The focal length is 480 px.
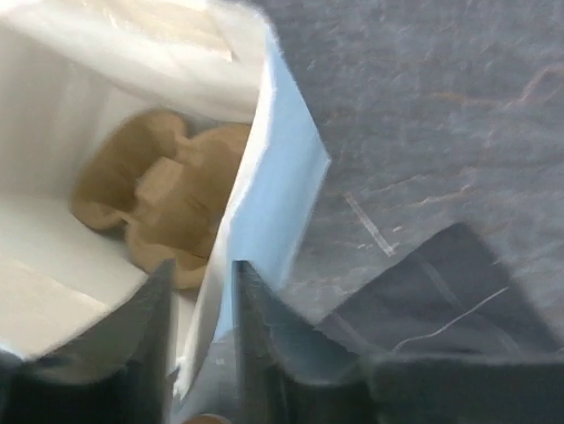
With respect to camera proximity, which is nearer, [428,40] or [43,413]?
[43,413]

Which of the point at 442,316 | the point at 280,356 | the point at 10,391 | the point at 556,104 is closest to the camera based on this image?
the point at 10,391

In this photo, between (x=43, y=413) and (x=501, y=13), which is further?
(x=501, y=13)

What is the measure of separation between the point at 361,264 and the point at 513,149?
0.17m

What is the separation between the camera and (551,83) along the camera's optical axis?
1.515 ft

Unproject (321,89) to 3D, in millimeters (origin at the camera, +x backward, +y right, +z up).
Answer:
(-471, 36, 117)

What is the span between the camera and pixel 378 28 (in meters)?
0.47

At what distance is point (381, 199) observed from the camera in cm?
45.9

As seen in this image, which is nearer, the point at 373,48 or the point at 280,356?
the point at 280,356

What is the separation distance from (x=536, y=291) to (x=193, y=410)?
1.061 feet

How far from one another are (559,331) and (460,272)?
0.09m

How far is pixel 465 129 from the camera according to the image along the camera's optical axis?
1.513 feet

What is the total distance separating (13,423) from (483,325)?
437 millimetres

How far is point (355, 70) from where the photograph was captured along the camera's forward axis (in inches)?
18.55

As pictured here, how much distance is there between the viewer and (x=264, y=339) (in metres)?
0.09

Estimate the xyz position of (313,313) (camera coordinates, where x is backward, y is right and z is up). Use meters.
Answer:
(-0.451, 0.027, -0.094)

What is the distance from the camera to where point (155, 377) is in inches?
3.69

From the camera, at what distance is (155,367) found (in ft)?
0.31

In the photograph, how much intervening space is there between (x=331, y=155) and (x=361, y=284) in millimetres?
122

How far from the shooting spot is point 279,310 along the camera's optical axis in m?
0.10

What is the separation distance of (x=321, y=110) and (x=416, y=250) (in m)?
0.15

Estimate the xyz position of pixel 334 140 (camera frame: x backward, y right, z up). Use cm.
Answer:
(-46.6, 4.7, 6.7)

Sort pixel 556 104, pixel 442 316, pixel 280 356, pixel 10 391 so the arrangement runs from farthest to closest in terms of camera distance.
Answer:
1. pixel 556 104
2. pixel 442 316
3. pixel 280 356
4. pixel 10 391
